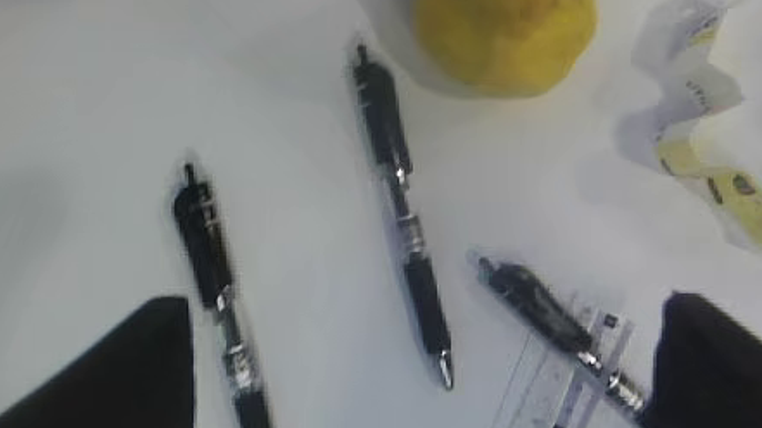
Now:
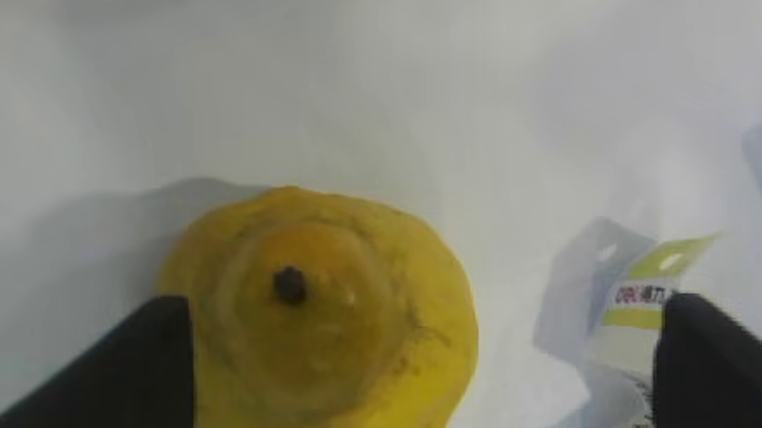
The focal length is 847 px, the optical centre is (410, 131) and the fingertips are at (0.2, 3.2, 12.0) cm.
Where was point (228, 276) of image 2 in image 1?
out of view
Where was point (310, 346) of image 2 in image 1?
out of view
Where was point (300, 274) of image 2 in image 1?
out of view
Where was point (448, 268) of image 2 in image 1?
out of view
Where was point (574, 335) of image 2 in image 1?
[659, 61]
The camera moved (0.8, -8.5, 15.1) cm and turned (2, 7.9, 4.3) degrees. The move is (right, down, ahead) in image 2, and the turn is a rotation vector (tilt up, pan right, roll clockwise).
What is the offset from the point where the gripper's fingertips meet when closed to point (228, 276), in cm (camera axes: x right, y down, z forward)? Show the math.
Match in image 1: out of view, so can't triangulate
Depth ≈ 15.9 cm
Right of the camera = (x − centre x) × depth / focal length = (228 − 410) × 15.9 / 847 = -3.4 cm
Down from the camera = (y − centre y) × depth / focal length = (276 − 131) × 15.9 / 847 = 2.7 cm
From the fingertips = (right, down, depth) − fingertips = (-3.4, 2.7, 15.9) − (0.2, 3.2, 12.0) = (-3.6, -0.5, 3.9) cm
Between the fingers? no
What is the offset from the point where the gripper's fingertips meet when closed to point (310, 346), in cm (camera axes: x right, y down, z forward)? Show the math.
Match in image 1: out of view, so can't triangulate
Depth ≈ 14.6 cm
Right of the camera = (x − centre x) × depth / focal length = (310 − 410) × 14.6 / 847 = -1.7 cm
Down from the camera = (y − centre y) × depth / focal length = (346 − 131) × 14.6 / 847 = 3.7 cm
From the fingertips = (right, down, depth) − fingertips = (-1.7, 3.7, 14.6) − (0.2, 3.2, 12.0) = (-1.9, 0.5, 2.6) cm
Between the fingers? no
